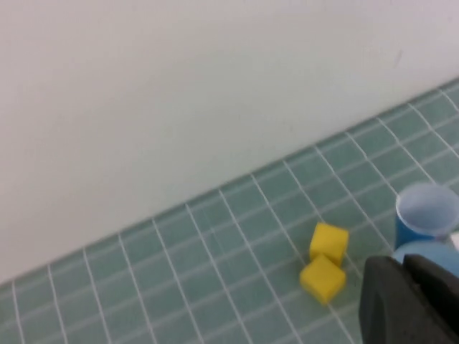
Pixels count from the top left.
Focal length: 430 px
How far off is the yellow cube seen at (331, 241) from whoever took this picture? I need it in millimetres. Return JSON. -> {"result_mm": 485}
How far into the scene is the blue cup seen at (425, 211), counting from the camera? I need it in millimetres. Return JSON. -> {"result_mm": 428}
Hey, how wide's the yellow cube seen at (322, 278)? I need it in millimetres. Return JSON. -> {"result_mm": 44}
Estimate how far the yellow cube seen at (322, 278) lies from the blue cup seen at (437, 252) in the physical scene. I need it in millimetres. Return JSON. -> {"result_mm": 124}
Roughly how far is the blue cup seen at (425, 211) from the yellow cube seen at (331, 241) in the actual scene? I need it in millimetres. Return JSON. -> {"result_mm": 104}
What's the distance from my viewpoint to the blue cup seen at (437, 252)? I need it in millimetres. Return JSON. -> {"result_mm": 382}
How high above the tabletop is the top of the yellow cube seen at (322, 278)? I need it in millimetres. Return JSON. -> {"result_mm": 36}
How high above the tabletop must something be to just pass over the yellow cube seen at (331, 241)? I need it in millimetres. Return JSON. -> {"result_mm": 37}
